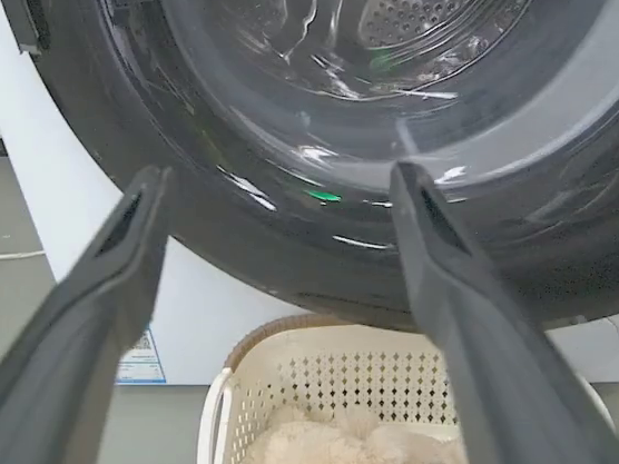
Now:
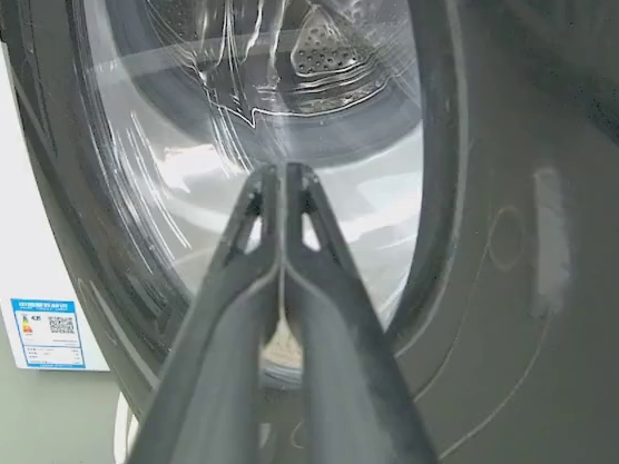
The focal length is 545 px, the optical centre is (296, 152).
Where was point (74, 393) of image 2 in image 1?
[157, 410]
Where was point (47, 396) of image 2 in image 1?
[129, 413]
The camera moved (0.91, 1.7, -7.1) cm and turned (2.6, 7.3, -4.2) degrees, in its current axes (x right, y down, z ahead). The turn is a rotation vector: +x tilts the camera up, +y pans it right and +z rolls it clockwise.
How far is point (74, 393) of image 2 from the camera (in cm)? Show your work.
Match in image 1: (157, 410)
Lens distortion: small
With the camera's turn undone = (157, 410) rotated by (-2.6, -7.3, 4.2) degrees = (55, 439)
Disparity in y = 439 - 393 = 46 px
Pixels from centre = 439 - 152 = 287 px
Depth = (focal length * move down - pixels from centre * move ahead) / disparity = (545 * 1.7 - 287 * (-7.1)) / 46 = (926.5 - (-2037.7)) / 46 = 2964.2 / 46 = 64.4 cm
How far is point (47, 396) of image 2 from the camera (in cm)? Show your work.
Match in image 1: (129, 413)
Lens distortion: small
With the camera's turn undone = (129, 413) rotated by (-2.6, -7.3, 4.2) degrees = (23, 442)
Disparity in y = 442 - 396 = 46 px
Pixels from centre = 442 - 152 = 290 px
Depth = (focal length * move down - pixels from centre * move ahead) / disparity = (545 * 1.7 - 290 * (-7.1)) / 46 = (926.5 - (-2059)) / 46 = 2985.5 / 46 = 64.9 cm
